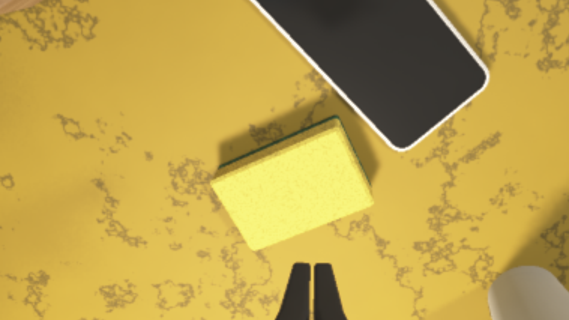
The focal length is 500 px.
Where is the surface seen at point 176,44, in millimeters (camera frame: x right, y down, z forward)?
(-62, -67, 300)

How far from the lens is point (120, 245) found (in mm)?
362

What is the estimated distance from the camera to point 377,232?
1.111 ft

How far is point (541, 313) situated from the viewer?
288 mm

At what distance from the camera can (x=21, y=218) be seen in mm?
360

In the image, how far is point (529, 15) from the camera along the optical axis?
27.5cm

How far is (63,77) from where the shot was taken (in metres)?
0.315

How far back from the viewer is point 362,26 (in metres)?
0.278

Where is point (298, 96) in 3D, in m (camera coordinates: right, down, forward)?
(0.009, -0.038, 0.306)

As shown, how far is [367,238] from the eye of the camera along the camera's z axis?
34.1 cm
